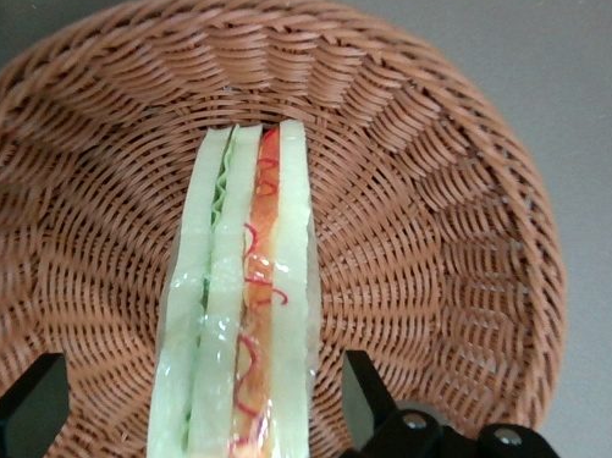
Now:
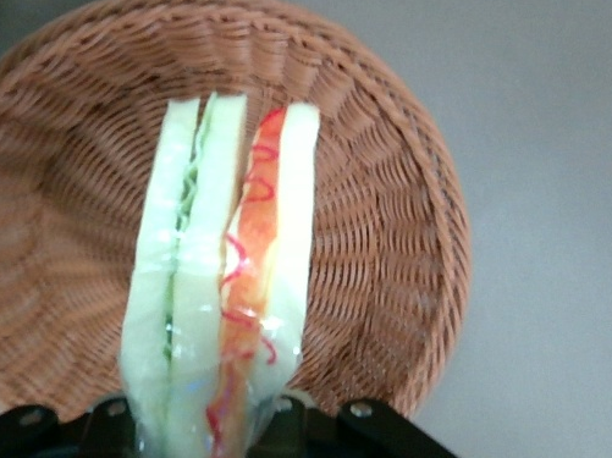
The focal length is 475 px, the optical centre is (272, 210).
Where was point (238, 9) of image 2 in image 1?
[310, 19]
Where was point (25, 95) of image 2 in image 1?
[33, 113]
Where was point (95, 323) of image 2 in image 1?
[98, 385]
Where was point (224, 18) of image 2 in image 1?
[288, 30]
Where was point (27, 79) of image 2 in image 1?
[38, 94]
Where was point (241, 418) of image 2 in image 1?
moved
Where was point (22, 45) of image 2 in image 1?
[35, 51]
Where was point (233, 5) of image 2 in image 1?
[303, 15]
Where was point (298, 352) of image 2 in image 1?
moved
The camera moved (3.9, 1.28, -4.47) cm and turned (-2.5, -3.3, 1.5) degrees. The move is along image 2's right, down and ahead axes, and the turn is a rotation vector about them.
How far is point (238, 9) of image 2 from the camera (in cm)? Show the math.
In image 1: (310, 19)
Lens distortion: small
With the camera's turn undone = (310, 19) rotated by (2.5, 3.3, -1.5) degrees = (333, -8)
Disparity in x = 333 - 238 = 95 px
Pixels from centre = 333 - 272 = 61 px
Depth = (focal length · move right - pixels from centre · move ahead) / disparity = (475 · 3.9 - 61 · (-4.47)) / 95 = (1852.5 - (-272.67)) / 95 = 2125.17 / 95 = 22.4 cm
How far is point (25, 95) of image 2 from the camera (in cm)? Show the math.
In image 1: (33, 113)
Lens distortion: small
With the camera's turn undone = (33, 113) rotated by (2.5, 3.3, -1.5) degrees = (62, 100)
Disparity in x = 62 - 25 = 37 px
Pixels from centre = 62 - 272 = -210 px
Depth = (focal length · move right - pixels from centre · move ahead) / disparity = (475 · 3.9 - (-210) · (-4.47)) / 37 = (1852.5 - 938.7) / 37 = 913.8 / 37 = 24.7 cm
